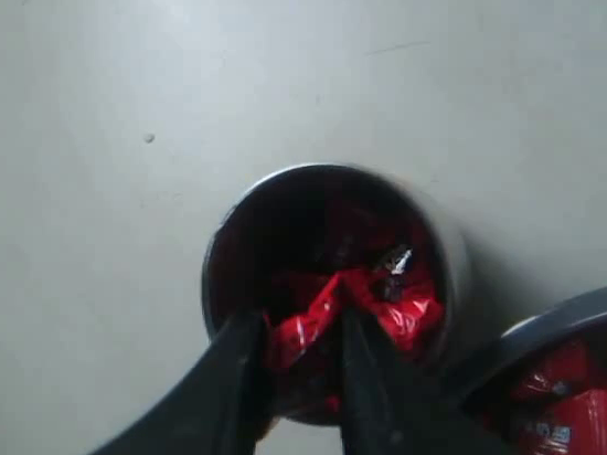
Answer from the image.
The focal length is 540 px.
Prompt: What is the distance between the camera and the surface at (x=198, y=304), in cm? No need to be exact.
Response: It's about 23 cm away.

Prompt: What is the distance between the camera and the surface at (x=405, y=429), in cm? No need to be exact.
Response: It's about 7 cm away.

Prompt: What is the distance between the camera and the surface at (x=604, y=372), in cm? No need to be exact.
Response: It's about 17 cm away.

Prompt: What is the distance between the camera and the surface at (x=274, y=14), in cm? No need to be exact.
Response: It's about 23 cm away.

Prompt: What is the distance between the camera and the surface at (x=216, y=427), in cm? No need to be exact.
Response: It's about 7 cm away.

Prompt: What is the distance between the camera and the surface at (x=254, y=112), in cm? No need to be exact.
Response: It's about 23 cm away.

